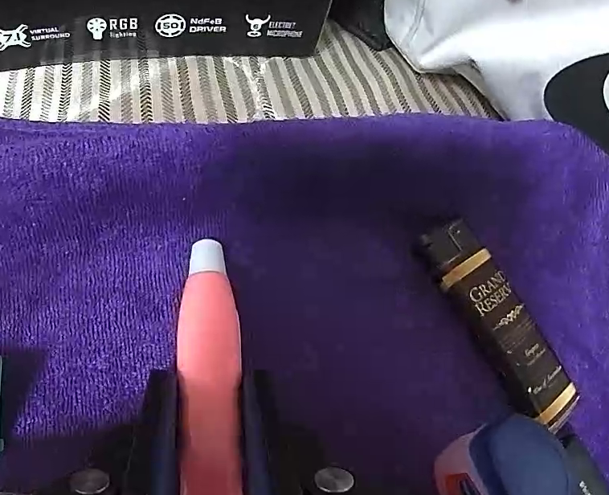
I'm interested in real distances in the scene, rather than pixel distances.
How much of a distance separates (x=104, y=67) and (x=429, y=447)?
0.599ft

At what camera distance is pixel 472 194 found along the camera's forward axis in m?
0.165

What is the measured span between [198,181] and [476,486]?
10.8 cm

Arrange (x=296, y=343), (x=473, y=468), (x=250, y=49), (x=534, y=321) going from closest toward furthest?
(x=473, y=468) → (x=296, y=343) → (x=534, y=321) → (x=250, y=49)

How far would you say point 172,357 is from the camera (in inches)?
4.99

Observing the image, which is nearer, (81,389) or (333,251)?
(81,389)

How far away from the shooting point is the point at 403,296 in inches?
6.10

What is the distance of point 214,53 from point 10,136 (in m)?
0.103

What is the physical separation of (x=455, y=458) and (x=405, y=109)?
14.6 cm

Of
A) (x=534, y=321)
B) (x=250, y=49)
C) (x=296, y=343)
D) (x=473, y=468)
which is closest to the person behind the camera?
(x=473, y=468)

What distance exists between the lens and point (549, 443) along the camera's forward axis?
108 mm

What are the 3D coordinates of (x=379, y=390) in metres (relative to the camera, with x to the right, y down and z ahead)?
(0.023, 0.041, 0.138)

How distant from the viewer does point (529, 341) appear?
5.87 inches

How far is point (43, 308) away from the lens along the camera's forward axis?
122 mm

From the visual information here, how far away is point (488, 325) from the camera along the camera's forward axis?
0.149 metres

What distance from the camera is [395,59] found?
0.228 metres

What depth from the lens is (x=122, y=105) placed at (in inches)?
6.78

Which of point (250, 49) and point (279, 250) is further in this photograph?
point (250, 49)

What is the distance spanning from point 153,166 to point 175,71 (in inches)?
3.27

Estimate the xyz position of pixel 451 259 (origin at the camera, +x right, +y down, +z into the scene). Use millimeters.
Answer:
(48, 4, 157)

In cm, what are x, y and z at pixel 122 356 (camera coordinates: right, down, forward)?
(-4.8, 2.9, 12.3)

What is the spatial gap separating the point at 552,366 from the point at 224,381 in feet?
0.355
